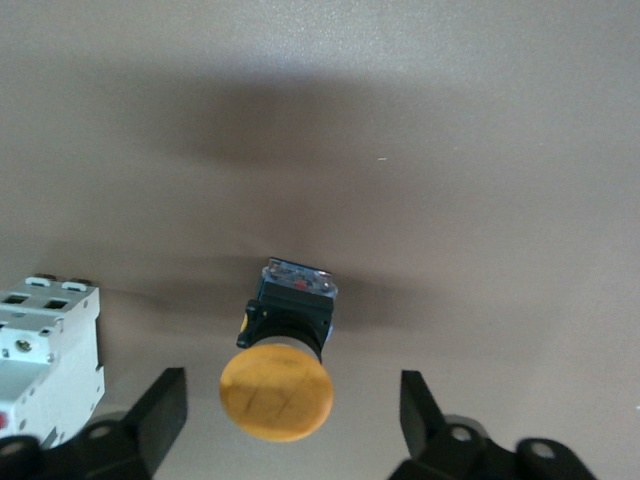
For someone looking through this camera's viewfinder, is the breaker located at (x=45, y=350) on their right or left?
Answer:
left
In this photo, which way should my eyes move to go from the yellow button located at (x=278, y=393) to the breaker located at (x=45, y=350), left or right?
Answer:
left
